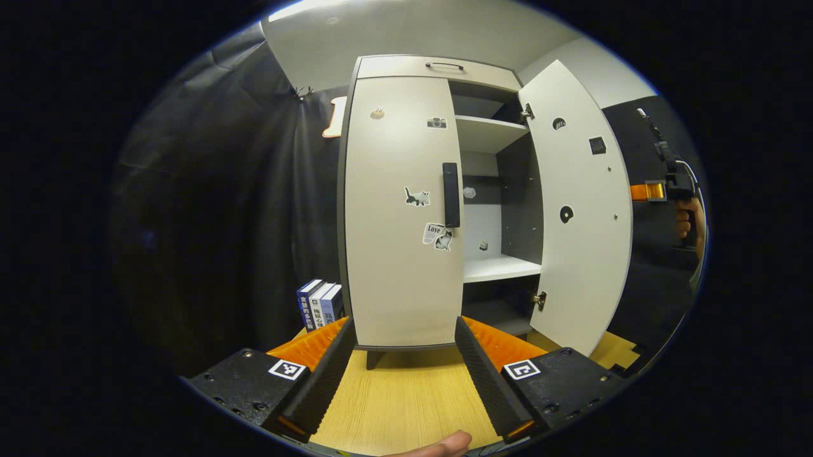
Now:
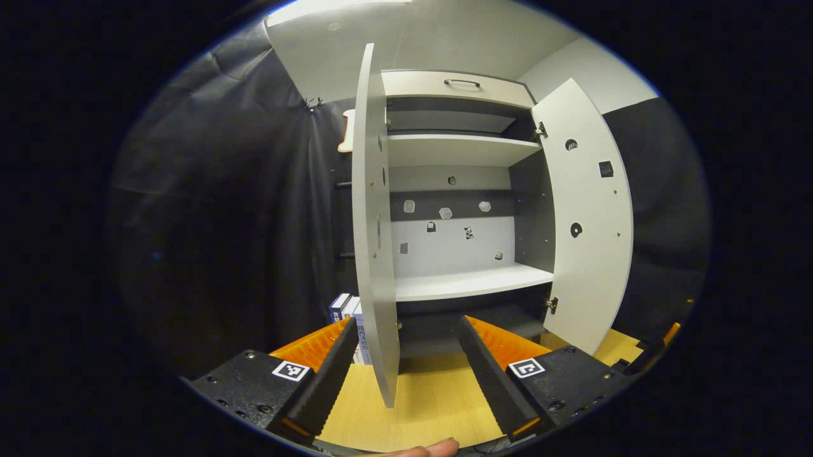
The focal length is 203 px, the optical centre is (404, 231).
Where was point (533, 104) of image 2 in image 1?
[520, 87]
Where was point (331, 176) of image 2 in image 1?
[315, 161]
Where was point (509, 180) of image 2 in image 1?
[496, 167]
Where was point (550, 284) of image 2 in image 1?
[537, 277]
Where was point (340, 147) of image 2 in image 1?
[325, 133]
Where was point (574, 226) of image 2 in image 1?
[564, 210]
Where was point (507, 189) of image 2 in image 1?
[494, 176]
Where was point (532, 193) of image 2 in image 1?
[520, 181]
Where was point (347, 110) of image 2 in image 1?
[335, 98]
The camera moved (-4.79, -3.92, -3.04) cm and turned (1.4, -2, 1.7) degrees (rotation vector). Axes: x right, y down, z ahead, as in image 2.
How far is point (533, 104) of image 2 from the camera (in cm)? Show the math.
Same point in image 1: (520, 87)
Lens distortion: too large to triangulate
Depth ≈ 40.0 cm
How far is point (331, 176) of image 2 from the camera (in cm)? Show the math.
Same point in image 1: (315, 161)
Lens distortion: too large to triangulate
Depth ≈ 82.8 cm
